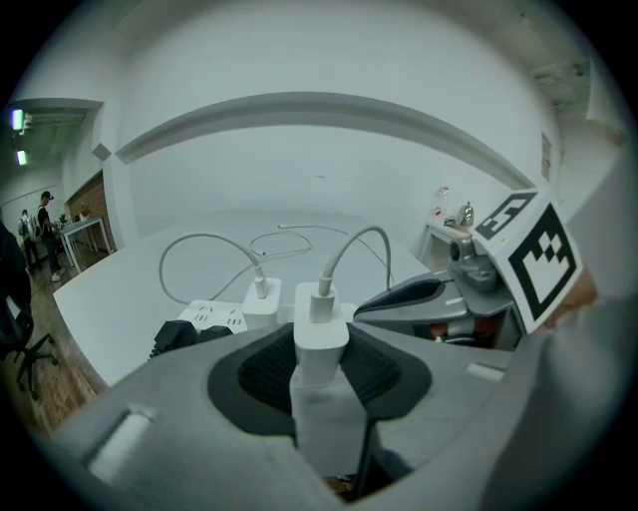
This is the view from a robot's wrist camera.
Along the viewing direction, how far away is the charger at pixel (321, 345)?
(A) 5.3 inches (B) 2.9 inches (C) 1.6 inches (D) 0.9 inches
B
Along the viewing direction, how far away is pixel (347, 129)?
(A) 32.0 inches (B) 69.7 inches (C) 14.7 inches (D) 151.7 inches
A
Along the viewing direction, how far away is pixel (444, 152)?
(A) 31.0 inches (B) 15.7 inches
A
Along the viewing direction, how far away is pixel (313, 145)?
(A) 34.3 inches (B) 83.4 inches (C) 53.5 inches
A
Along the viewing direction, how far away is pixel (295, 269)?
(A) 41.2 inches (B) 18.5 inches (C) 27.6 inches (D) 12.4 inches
D
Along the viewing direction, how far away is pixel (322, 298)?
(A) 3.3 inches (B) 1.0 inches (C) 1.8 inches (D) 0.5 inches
A
